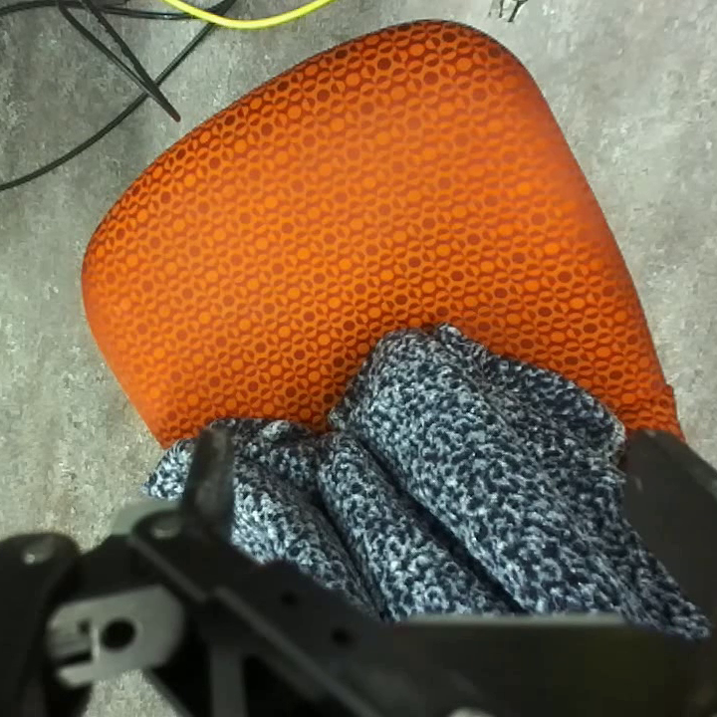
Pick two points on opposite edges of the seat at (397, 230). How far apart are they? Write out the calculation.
Physical size ≈ 51.6 cm
Endpoints: (93, 237), (606, 226)
Size in pixels = √((606 - 93)² + (237 - 226)²) = 513 px
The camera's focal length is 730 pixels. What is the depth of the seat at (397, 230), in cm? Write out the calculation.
Distance = focal length × physical size / size in pixels = 730 × 51.6 / 513 = 73.4 cm
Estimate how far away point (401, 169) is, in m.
0.688
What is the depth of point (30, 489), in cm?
152.1
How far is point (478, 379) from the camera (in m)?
0.663
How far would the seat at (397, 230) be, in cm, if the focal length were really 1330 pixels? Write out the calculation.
Distance = focal length × physical size / size in pixels = 1330 × 51.6 / 513 = 133.8 cm
